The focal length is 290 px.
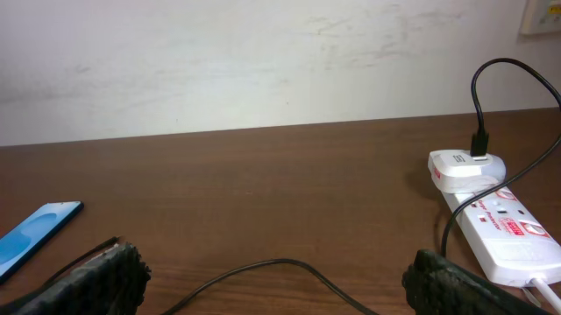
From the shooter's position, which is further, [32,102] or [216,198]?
[32,102]

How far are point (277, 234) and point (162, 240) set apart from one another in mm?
149

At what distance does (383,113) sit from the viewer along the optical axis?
23.53 inches

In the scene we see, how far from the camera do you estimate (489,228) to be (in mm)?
278

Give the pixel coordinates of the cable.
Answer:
(287,262)

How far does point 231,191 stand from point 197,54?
12.57 inches

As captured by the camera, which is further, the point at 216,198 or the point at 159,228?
the point at 216,198

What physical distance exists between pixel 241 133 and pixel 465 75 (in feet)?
1.522

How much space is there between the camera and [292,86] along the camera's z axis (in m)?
0.595

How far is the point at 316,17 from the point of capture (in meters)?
0.530

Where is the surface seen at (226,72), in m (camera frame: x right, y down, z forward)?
(-0.108, -0.178, 0.599)

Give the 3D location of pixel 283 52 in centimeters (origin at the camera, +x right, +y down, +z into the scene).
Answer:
(1.1, -20.8, 56.6)

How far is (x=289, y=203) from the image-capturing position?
1.297 ft

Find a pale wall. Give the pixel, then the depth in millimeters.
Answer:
(263,60), 578 millimeters

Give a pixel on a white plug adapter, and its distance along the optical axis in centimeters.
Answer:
(465, 169), 31.9 centimeters

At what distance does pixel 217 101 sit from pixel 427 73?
0.435 m

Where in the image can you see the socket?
(491,219)

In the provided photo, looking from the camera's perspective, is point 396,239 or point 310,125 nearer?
point 396,239

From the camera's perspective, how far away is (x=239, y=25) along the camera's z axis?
1.812 feet

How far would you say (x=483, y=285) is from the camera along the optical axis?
6.5 centimetres

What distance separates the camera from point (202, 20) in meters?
0.557
